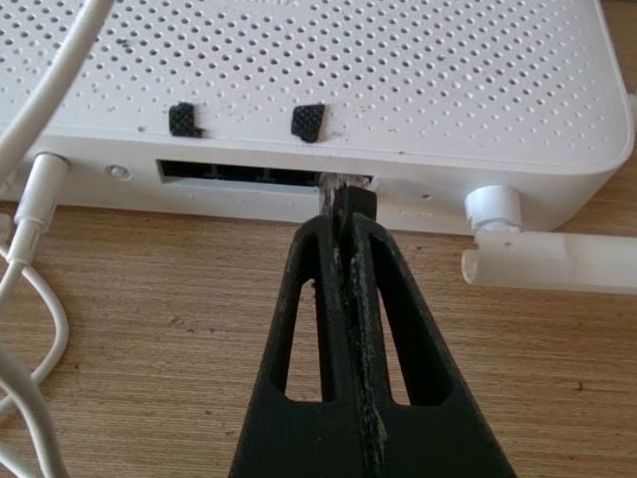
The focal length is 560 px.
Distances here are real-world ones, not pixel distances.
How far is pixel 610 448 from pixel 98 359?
0.151 metres

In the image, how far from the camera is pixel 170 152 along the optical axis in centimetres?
15.9

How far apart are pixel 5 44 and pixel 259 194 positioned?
0.090 m

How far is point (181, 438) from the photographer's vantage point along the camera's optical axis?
0.155 metres

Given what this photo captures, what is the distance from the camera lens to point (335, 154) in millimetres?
158

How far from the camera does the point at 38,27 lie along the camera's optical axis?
173 mm

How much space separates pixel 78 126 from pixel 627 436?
0.592 feet

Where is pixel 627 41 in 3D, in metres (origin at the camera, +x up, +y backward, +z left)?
(0.084, -0.246, -0.130)

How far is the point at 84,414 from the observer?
156 mm

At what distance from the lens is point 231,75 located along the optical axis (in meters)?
0.168

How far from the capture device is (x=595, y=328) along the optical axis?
0.181 metres

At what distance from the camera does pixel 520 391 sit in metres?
0.170

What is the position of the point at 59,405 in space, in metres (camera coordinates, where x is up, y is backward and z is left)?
(-0.048, -0.157, 0.075)

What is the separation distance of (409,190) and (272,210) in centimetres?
4.4

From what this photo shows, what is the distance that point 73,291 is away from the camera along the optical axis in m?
0.174

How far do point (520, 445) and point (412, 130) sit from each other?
0.095 metres

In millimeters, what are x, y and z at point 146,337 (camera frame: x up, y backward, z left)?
(-30, -168, 53)
